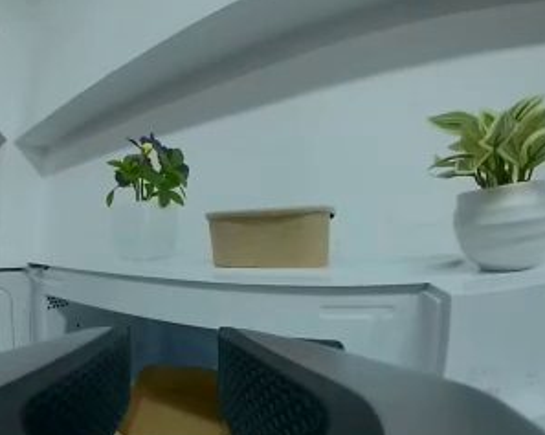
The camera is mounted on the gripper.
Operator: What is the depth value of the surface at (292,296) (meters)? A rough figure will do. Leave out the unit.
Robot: 0.17
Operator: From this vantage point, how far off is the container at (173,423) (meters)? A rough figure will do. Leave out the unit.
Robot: 0.27
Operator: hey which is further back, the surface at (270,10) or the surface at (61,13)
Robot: surface at (61,13)
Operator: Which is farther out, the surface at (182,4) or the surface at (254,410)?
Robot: surface at (182,4)
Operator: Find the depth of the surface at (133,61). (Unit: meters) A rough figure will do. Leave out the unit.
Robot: 0.55
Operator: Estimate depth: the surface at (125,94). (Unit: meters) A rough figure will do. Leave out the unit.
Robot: 0.70
